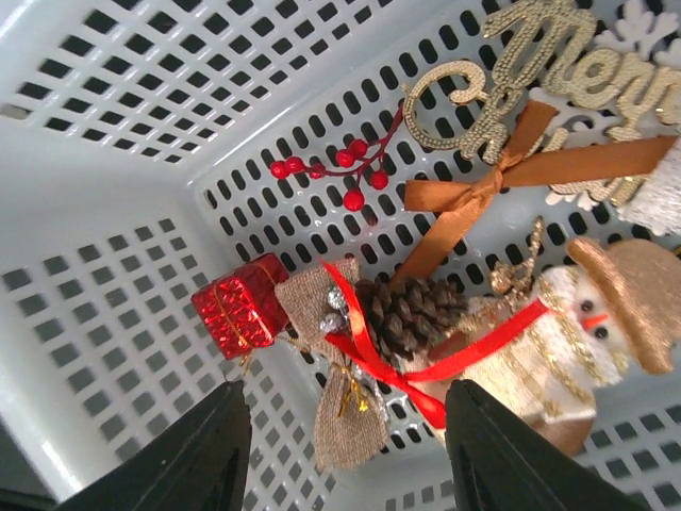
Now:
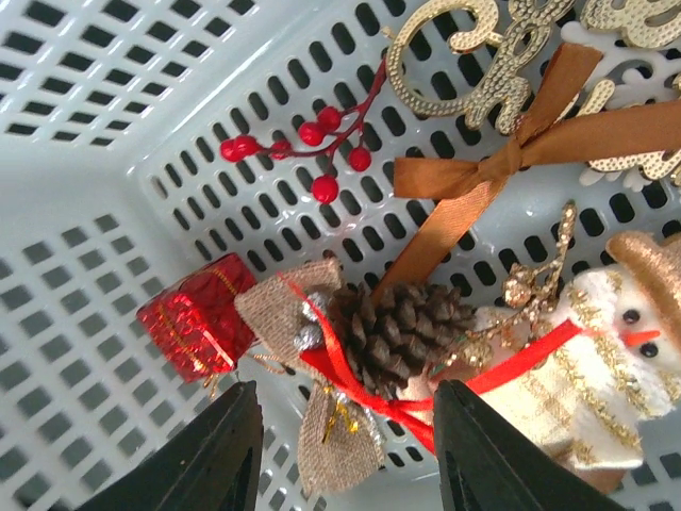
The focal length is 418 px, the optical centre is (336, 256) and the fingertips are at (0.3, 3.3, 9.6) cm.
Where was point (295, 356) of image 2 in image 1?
[319, 339]
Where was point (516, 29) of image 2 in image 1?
[498, 90]
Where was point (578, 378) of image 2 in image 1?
[548, 353]
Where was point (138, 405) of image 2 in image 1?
[188, 373]
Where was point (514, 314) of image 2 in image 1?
[497, 300]
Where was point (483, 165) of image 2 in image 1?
[474, 187]
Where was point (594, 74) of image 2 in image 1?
[552, 124]
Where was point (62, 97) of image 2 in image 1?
[160, 121]
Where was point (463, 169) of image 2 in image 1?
[458, 190]
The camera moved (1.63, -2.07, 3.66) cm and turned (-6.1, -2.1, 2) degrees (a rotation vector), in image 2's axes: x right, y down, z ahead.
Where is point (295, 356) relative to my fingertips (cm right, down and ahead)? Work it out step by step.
In image 1: (319, 339)
Lens distortion: small
Corrected for the turn = (319, 339) rotated by (6.1, 2.1, -2) degrees = (337, 294)
Shift in y = 294 − 356 = -62 px
Pixels from centre = 294 − 256 = 38 px
Depth = (focal length × move down − pixels from centre × move ahead) / shift = (418 × (-2.07) − 38 × 3.66) / (-62) = (-865.26 − 139.08) / (-62) = -1004.34 / (-62) = 16.2 cm
Right of the camera = (x − centre x) × depth / focal length = (295 − 336) × 16.2 / 418 = -1.6 cm
Down from the camera = (y − centre y) × depth / focal length = (356 − 256) × 16.2 / 418 = 3.9 cm
From the fingertips = (right, down, depth) − fingertips = (-1.6, 3.9, 16.2) − (0.3, 3.3, 9.6) = (-1.9, 0.6, 6.6) cm
Would closing now pinch that exact spot? no
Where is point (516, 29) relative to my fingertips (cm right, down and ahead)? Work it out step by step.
In image 1: (498, 90)
Lens distortion: small
Corrected for the turn = (498, 90) rotated by (6.1, 2.1, -2) degrees = (518, 27)
Shift in x = 518 − 516 = 2 px, too small to triangulate
Depth ≈ 11.9 cm
Right of the camera ≈ 5.2 cm
Down from the camera ≈ -6.6 cm
From the fingertips = (right, down, depth) − fingertips = (5.2, -6.6, 11.9) − (0.3, 3.3, 9.6) = (4.9, -9.9, 2.3) cm
Would closing now pinch that exact spot? no
